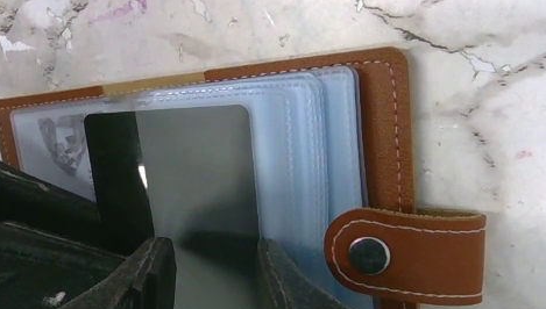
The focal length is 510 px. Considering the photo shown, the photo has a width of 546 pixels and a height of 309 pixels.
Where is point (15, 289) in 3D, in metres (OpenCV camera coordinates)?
(-0.069, 0.036, 0.127)

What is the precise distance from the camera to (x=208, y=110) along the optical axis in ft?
0.47

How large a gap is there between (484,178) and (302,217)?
47 millimetres

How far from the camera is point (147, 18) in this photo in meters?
0.16

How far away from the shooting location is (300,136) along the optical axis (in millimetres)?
135

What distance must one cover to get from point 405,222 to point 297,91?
0.142 feet

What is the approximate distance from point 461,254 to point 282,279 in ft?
0.14

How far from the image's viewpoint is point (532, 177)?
0.398ft

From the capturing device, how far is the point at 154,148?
152 millimetres

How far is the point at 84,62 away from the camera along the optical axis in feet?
0.57

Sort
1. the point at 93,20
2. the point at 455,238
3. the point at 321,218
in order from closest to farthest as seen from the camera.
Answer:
the point at 455,238 < the point at 321,218 < the point at 93,20

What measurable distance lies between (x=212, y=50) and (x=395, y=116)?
59 mm

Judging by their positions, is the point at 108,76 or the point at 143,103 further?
the point at 108,76

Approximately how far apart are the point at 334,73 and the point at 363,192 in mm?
31

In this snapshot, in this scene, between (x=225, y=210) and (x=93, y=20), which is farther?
(x=93, y=20)

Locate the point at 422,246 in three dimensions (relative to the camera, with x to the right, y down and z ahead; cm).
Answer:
(3.4, 2.1, 11.6)

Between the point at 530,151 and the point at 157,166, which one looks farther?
the point at 157,166

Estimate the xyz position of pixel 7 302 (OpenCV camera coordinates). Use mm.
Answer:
(-71, 40, 127)

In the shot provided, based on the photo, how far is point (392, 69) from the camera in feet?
0.41

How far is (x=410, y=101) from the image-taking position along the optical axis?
0.426 ft

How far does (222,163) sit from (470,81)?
0.07m

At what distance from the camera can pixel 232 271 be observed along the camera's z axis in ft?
0.50

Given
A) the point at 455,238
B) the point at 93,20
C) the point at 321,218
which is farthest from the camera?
the point at 93,20
